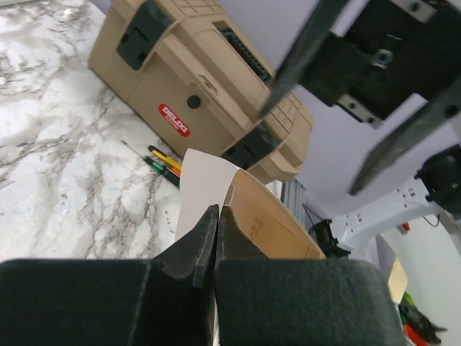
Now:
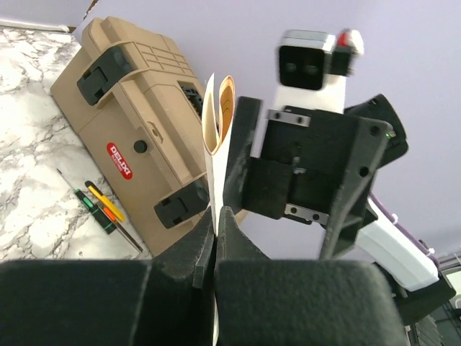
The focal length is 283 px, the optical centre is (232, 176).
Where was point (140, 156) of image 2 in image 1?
[195, 111]
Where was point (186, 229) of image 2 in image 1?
[254, 173]
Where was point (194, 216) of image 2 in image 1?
[262, 160]
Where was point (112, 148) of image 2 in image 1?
[165, 109]
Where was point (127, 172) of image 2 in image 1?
[184, 130]
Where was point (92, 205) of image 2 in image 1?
[162, 167]
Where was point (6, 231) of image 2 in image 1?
[105, 206]
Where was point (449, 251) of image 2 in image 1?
out of view
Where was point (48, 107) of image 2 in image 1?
[92, 81]
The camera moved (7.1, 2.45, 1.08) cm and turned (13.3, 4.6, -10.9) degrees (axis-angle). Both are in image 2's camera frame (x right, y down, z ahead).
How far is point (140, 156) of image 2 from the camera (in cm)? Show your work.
Match in image 1: (195, 111)
Lens distortion: small
Corrected for the turn = (195, 111) rotated by (-13.3, -4.6, 10.9) degrees = (180, 169)
Shift in x = 180 − 140 = 40 px
Pixels from centre = 180 − 232 = -52 px
Depth = (focal length × move right − pixels from centre × move ahead) / shift = (283 × 7.1 − (-52) × 1.08) / 40 = (2009.3 − (-56.16)) / 40 = 2065.46 / 40 = 51.6 cm
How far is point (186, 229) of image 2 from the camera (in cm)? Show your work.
Match in image 1: (254, 173)
Lens distortion: small
Corrected for the turn = (254, 173) rotated by (-13.3, -4.6, 10.9) degrees = (225, 241)
Shift in x = 225 − 186 = 39 px
Pixels from centre = 225 − 232 = -7 px
Depth = (focal length × move right − pixels from centre × move ahead) / shift = (283 × 7.1 − (-7) × 1.08) / 39 = (2009.3 − (-7.56)) / 39 = 2016.86 / 39 = 51.7 cm
